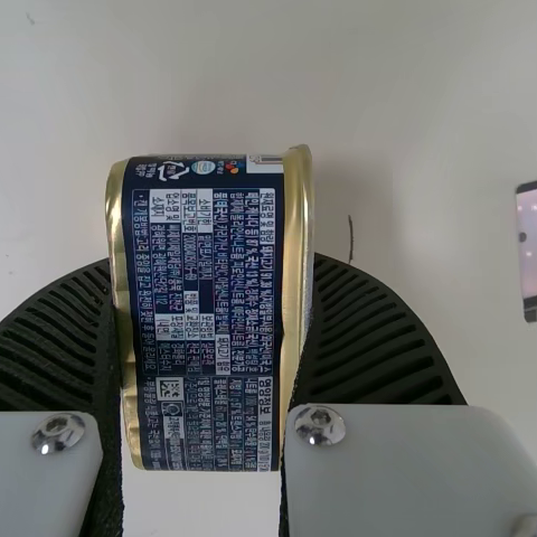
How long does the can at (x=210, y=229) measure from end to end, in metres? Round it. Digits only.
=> 0.08
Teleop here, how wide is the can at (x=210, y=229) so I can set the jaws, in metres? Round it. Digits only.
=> 0.05
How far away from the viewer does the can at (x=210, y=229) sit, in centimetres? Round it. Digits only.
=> 10
